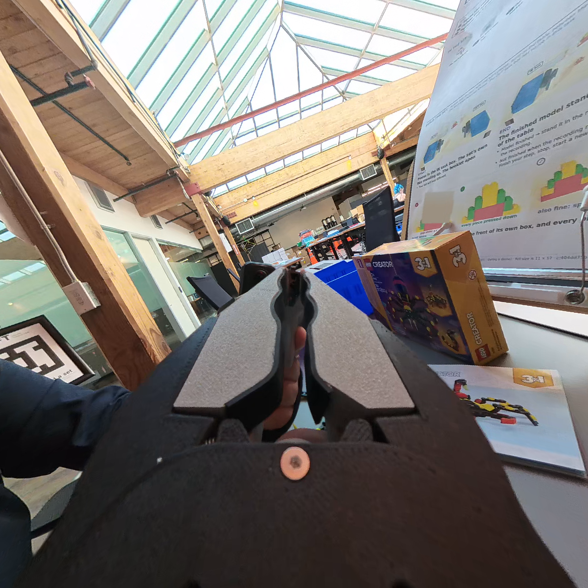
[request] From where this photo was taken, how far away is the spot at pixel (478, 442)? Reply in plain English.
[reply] The spot at pixel (478, 442) appears at a camera distance of 5.7 cm.
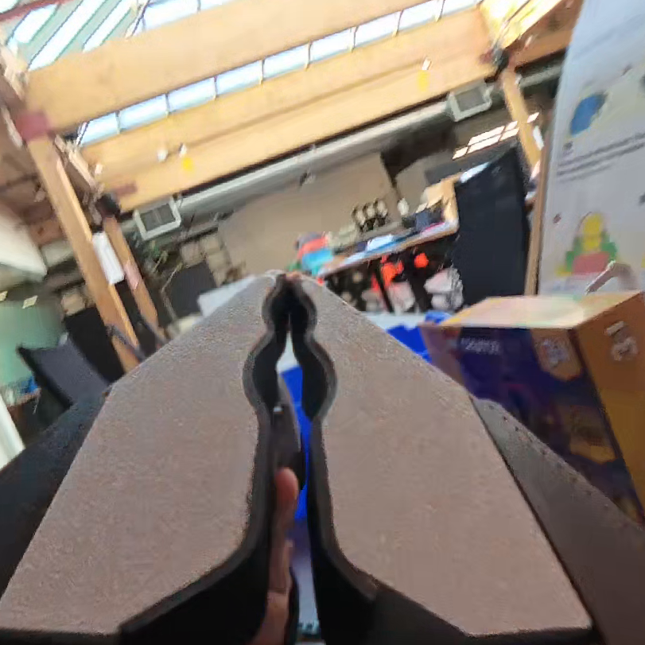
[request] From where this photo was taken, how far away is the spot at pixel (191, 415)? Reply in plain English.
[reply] The spot at pixel (191, 415) appears at a camera distance of 9.1 cm.
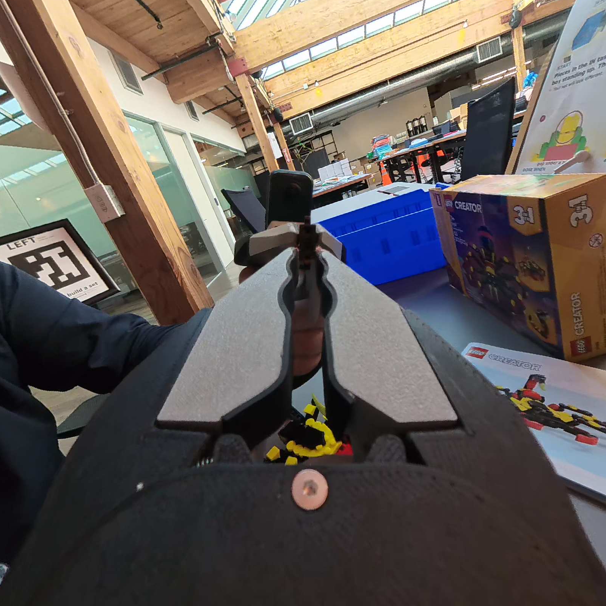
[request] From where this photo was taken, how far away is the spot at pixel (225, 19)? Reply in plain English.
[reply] The spot at pixel (225, 19) appears at a camera distance of 419.8 cm.
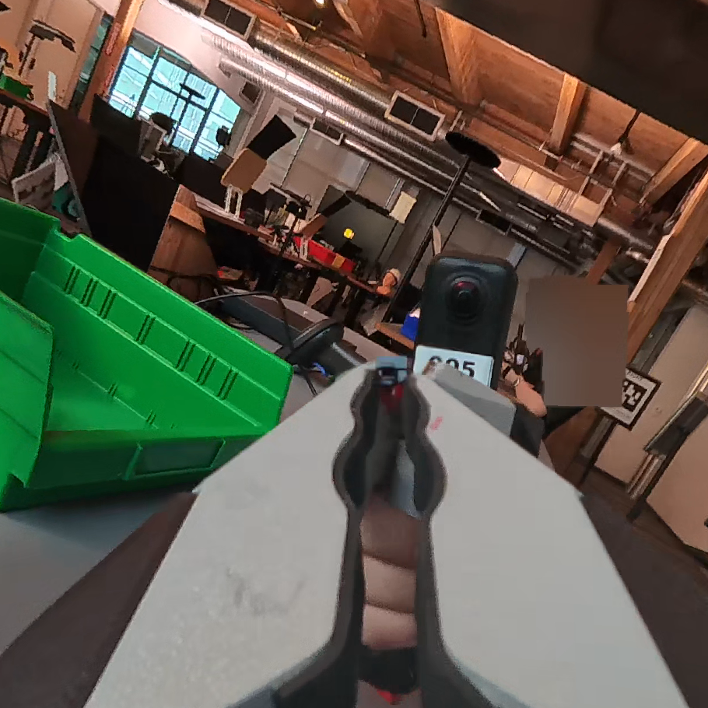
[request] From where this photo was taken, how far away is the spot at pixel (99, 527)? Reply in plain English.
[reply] The spot at pixel (99, 527) appears at a camera distance of 34.3 cm.
